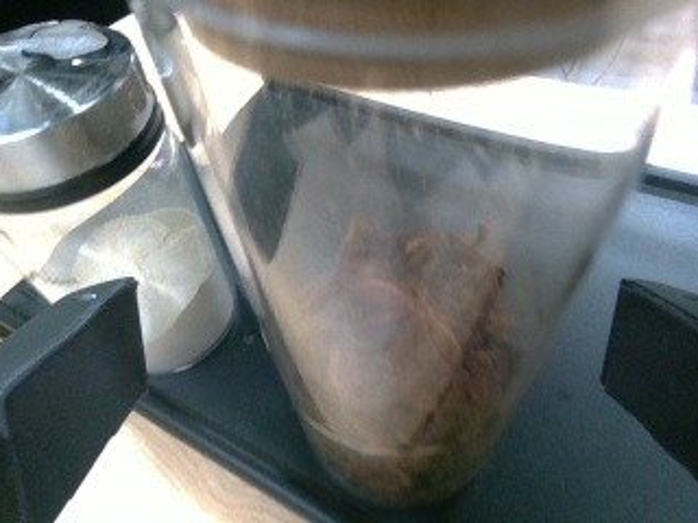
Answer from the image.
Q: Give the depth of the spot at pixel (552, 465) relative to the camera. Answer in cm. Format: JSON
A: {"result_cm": 15.2}
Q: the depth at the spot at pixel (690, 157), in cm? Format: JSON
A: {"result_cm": 24.8}
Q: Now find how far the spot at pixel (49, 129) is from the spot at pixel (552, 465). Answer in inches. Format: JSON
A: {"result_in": 6.6}
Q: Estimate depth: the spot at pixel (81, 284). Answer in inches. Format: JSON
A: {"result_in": 5.2}
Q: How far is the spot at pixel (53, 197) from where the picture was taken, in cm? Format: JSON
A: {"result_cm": 10.9}
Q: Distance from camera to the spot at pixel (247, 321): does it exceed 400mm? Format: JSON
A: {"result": false}
